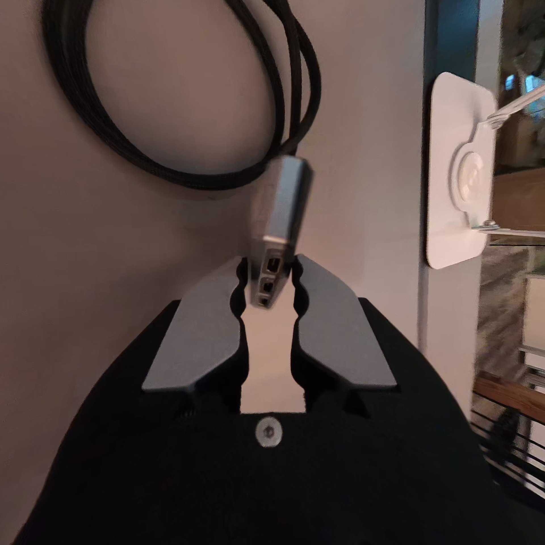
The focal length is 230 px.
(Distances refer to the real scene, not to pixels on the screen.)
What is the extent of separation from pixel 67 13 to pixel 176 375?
0.17 metres

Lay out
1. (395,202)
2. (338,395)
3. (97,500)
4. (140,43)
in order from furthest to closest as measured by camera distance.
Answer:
(395,202), (140,43), (338,395), (97,500)

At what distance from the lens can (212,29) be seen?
0.458 feet

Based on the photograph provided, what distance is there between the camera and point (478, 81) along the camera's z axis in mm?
299

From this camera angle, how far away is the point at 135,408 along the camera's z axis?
5.8 centimetres

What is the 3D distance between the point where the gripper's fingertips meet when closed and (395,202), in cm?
18.2

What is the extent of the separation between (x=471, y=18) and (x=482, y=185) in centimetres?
19.7

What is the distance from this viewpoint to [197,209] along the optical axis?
149 millimetres

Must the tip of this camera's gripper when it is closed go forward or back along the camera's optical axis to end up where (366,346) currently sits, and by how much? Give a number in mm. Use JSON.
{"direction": "back", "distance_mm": 71}

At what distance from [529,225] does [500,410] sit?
89.61 inches

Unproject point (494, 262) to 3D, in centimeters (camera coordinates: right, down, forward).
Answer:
(216.0, -9.8, 222.9)

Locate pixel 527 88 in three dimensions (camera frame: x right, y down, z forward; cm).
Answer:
(211.1, -152.8, 189.5)

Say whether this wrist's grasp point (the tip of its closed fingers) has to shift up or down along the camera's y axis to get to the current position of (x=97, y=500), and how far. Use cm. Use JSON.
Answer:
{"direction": "down", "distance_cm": 4.8}

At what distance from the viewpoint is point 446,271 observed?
32.0cm

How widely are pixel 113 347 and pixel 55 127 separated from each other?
0.12 metres

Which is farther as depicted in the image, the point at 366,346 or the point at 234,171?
the point at 234,171

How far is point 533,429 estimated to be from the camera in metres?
3.35

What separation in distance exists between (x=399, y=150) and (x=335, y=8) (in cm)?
13.0

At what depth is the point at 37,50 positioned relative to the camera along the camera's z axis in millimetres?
105

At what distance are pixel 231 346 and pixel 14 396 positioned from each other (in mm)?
132

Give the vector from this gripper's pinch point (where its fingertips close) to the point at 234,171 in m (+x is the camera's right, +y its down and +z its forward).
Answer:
(-0.025, -0.062, 0.012)

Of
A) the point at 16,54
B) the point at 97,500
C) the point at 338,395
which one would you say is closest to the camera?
the point at 97,500

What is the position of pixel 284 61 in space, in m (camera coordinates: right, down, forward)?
(0.009, -0.152, 0.165)

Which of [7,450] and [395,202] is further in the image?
[395,202]

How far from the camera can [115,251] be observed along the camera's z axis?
0.13 metres

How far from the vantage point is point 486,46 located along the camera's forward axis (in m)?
0.30

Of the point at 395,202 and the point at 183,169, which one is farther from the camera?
the point at 395,202
